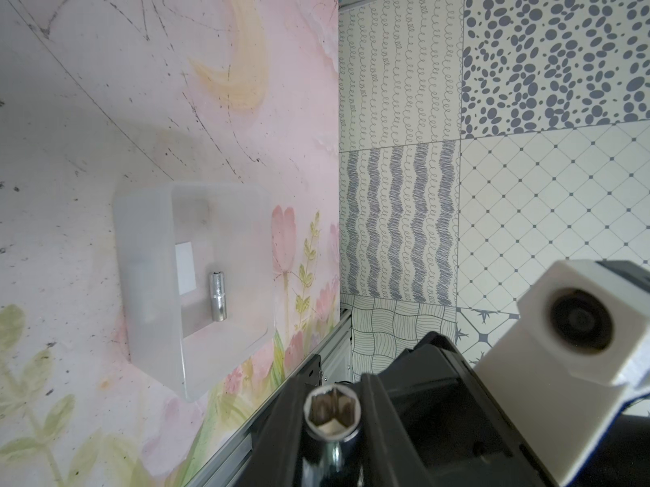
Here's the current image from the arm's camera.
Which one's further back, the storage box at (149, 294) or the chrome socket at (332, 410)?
the storage box
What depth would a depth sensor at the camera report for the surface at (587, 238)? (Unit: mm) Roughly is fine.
518 mm
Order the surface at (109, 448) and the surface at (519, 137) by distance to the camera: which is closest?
the surface at (109, 448)
